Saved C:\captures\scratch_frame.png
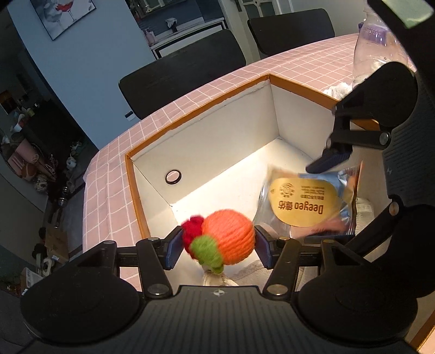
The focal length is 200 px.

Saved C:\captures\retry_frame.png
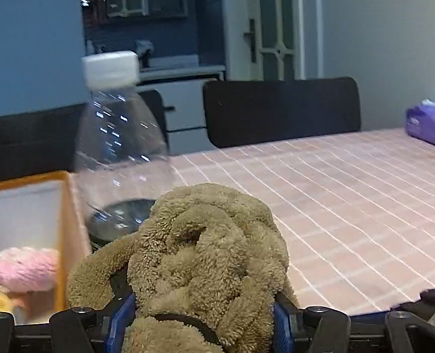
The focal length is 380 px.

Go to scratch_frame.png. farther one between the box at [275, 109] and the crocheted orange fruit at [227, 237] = box
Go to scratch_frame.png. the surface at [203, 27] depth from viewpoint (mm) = 1435
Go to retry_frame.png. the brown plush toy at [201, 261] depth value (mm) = 120
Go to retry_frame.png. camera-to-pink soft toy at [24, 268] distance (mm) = 285
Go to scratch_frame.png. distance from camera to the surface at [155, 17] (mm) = 1534
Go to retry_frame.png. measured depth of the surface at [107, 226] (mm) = 218
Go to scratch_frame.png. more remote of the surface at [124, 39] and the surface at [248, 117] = surface at [124, 39]
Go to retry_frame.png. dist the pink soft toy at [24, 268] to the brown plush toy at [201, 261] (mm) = 234
